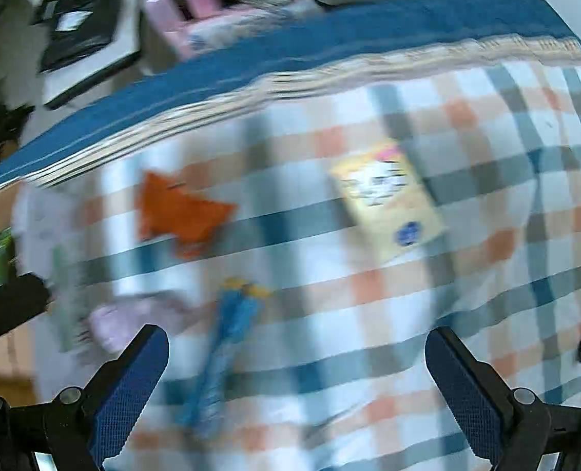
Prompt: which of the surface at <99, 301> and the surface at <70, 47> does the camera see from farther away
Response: The surface at <70, 47>

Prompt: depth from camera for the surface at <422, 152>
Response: 28.1 centimetres

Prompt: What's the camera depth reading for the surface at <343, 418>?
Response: 26.0 centimetres

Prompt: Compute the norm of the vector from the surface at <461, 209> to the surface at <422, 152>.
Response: 6.7 centimetres

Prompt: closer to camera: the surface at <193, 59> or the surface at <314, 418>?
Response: The surface at <314, 418>

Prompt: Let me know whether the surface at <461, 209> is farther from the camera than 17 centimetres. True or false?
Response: True

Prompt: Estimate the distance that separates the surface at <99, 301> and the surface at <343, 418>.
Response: 28.5 centimetres

